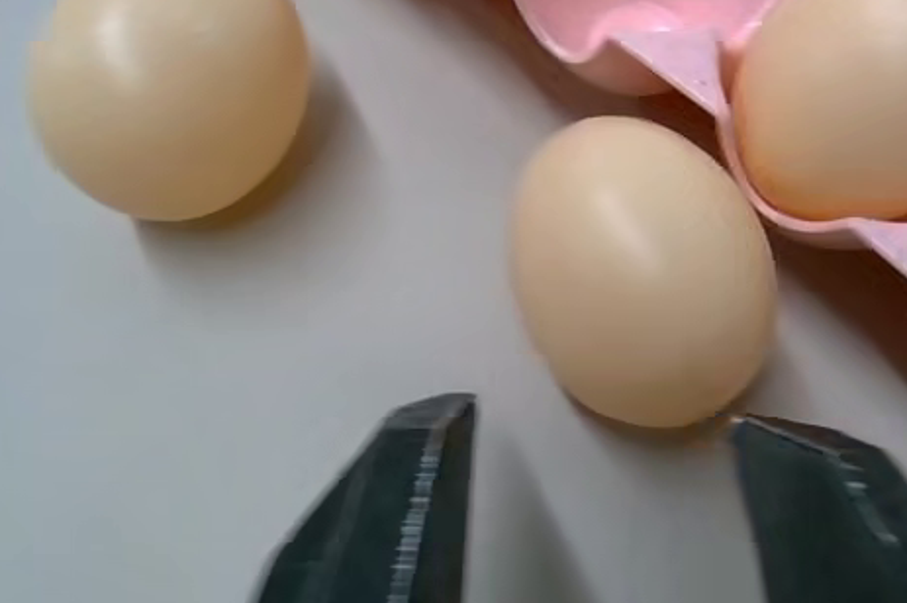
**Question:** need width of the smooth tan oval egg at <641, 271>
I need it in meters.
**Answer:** 0.038 meters

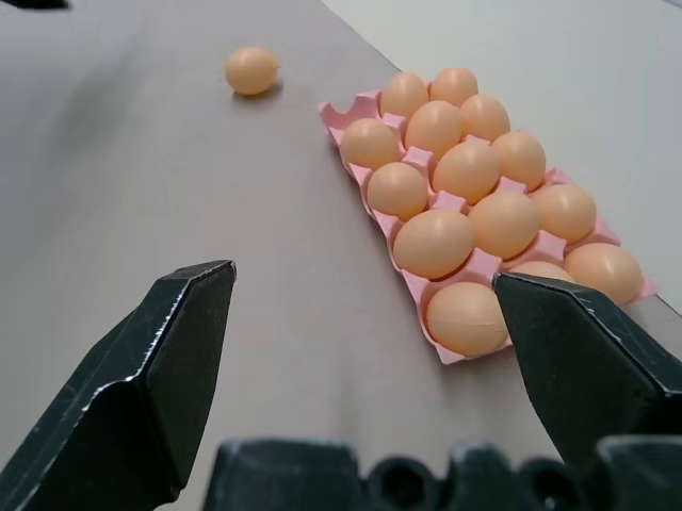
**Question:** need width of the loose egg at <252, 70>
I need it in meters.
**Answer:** 0.046 meters

